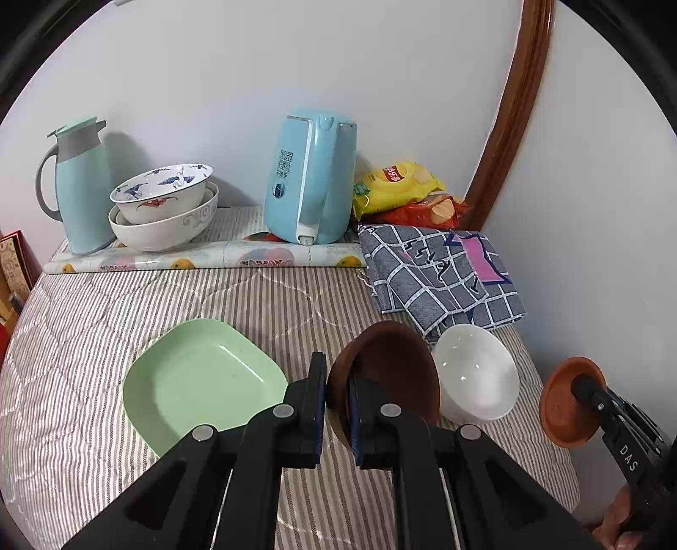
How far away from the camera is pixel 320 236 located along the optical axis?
39.6 cm

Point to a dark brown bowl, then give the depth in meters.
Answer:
(394, 368), 0.131 meters

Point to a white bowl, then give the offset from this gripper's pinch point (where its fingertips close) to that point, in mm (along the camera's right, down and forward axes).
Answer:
(476, 375), offset (178, 67, 149)

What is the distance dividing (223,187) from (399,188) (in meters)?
0.340

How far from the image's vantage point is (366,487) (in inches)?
7.70

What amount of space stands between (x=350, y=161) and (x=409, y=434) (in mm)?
380

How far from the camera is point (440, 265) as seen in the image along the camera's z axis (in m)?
0.377

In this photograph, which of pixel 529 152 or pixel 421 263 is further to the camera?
pixel 529 152

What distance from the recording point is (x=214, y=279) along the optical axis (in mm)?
338

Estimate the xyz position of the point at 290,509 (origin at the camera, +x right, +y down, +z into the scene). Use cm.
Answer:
(-3.9, 19.2, 17.0)

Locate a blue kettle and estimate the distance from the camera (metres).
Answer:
(311,178), 0.282 metres

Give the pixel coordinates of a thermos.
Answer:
[81, 186]

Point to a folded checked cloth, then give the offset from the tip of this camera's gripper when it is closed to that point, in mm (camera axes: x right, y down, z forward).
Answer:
(440, 275), offset (161, -62, 240)

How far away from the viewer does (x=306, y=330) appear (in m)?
0.311

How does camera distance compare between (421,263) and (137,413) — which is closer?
(137,413)

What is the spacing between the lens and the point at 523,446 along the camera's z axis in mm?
234

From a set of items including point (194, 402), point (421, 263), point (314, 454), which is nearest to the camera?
point (314, 454)

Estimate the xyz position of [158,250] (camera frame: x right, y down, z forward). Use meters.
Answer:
(-0.257, -0.064, 0.313)

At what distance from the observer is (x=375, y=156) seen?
478 millimetres

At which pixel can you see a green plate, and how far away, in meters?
(199, 381), 0.222 meters

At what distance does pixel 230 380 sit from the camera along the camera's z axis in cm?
23.2

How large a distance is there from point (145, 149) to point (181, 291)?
313 mm
